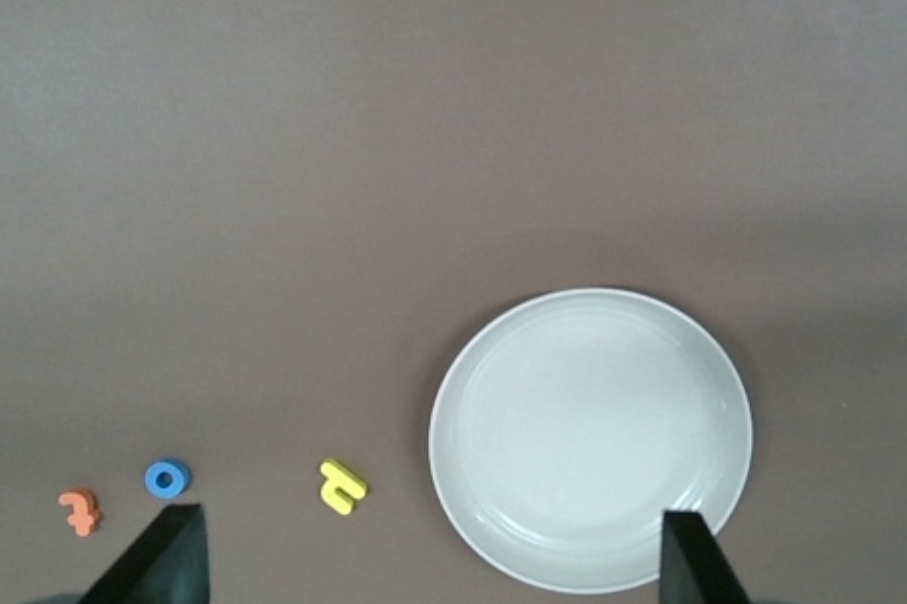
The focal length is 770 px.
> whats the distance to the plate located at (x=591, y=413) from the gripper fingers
~33.7 centimeters
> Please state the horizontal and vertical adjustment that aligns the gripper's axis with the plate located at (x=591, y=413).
right by 7.7 centimeters, down by 8.4 centimeters
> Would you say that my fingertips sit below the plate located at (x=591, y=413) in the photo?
yes
